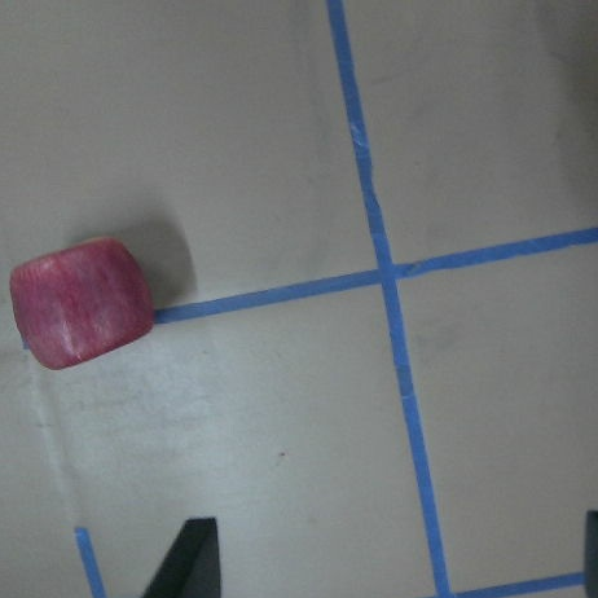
the maroon apple separation from fingertips = 25.0 centimetres
